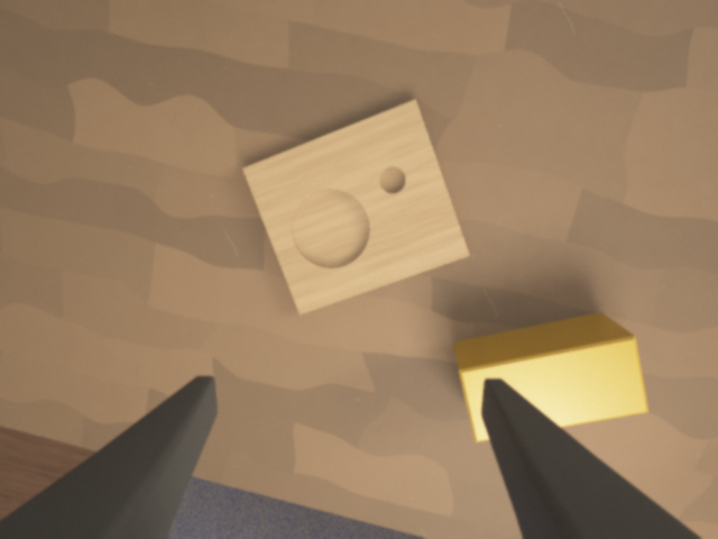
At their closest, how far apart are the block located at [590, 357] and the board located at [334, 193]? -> 5.0 centimeters
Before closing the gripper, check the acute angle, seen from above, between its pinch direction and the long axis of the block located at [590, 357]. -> 14 deg
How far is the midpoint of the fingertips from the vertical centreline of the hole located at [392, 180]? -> 6.2 centimeters
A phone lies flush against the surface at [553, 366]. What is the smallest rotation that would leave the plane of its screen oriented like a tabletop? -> 0 deg
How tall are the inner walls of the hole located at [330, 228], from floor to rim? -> 0.4 centimeters
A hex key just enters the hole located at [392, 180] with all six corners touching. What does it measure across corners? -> 1.6 centimeters
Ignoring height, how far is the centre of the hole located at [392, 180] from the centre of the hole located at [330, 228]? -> 4.8 centimeters
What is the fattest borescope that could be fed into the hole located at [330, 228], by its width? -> 4.9 centimeters
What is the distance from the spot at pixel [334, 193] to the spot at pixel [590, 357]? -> 17.4 centimeters
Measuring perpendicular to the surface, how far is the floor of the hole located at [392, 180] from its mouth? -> 0.6 centimeters
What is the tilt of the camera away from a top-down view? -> 11 deg
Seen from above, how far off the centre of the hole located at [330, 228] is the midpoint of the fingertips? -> 4.7 centimeters
